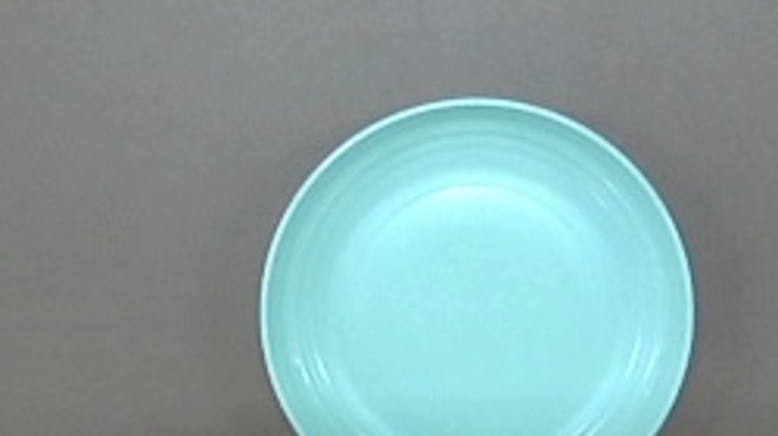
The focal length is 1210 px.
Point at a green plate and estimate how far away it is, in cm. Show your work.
Location: (477, 300)
Endpoints: (262, 312), (692, 312)
Apparent span = 692 − 262 = 430 px
Actual span ≈ 19.6 cm
Distance from the camera = focal length × actual span / apparent span = 1210 × 19.6 / 430 = 55.2 cm
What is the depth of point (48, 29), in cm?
56.0
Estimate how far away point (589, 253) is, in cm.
56.4
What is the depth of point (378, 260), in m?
0.568
